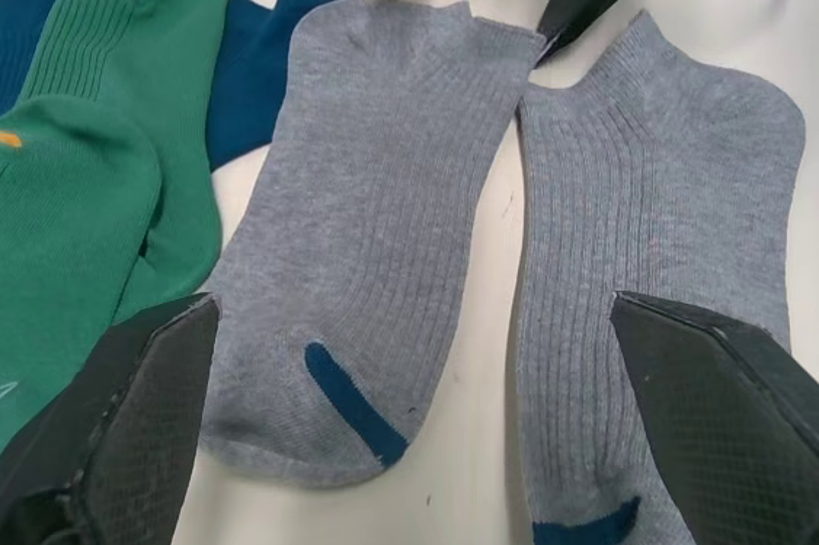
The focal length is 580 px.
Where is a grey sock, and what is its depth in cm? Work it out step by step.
Position in the image: (338, 278)
Opposite edges: (249, 206), (464, 270)
Apparent size = sqrt((464 - 249)**2 + (270 - 206)**2) = 224 px
Real size ~ 7.8 cm
Depth = focal length * real size / apparent size = 580 * 7.8 / 224 = 20.2 cm
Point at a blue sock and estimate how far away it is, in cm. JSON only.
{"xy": [250, 77], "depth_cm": 24.3}
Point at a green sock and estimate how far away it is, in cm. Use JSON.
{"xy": [134, 29], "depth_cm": 26.3}
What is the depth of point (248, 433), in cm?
16.1
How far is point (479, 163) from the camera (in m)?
0.207
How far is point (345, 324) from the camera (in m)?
0.176
